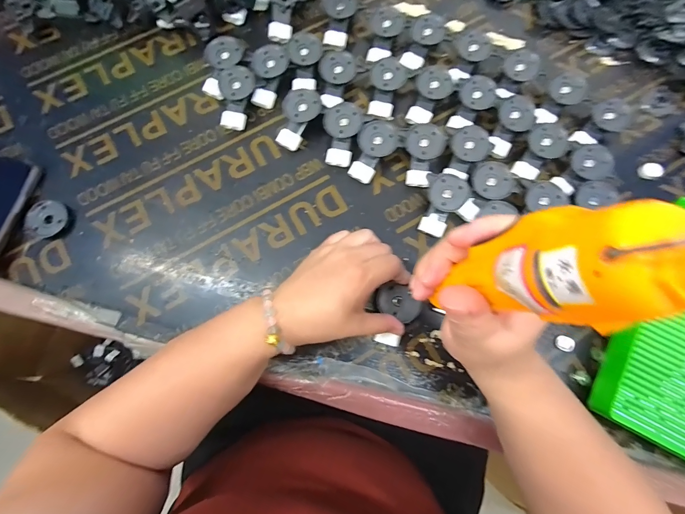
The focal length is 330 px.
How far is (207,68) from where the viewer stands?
1.357 ft

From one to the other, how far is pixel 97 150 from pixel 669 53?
2.359 ft

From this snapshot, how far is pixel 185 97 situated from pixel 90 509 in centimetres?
42.1

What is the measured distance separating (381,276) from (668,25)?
0.51 meters

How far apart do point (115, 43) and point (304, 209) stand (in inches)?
13.15

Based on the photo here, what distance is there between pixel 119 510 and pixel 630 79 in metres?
0.71

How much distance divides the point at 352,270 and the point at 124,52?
419 millimetres

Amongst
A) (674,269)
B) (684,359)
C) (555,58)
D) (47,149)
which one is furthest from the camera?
(555,58)

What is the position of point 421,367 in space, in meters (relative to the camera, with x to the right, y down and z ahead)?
(0.084, 0.116, 0.342)

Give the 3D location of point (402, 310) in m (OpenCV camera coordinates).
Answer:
(0.062, 0.054, 0.332)

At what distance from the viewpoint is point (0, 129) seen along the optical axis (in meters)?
0.39

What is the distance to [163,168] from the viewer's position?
38.5cm

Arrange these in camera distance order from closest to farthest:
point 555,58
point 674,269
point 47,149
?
point 674,269 → point 47,149 → point 555,58

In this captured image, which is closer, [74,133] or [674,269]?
[674,269]

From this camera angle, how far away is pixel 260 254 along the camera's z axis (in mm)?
366

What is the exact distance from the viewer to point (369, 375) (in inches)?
13.36

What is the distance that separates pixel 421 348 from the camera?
34.7 cm

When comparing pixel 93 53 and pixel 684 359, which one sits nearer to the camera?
pixel 684 359

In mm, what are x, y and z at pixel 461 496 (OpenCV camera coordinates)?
(174, 348, 473)

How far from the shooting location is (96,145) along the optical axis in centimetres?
38.9

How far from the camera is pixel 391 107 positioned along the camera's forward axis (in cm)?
39.3

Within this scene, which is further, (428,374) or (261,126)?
(261,126)

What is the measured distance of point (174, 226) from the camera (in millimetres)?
371
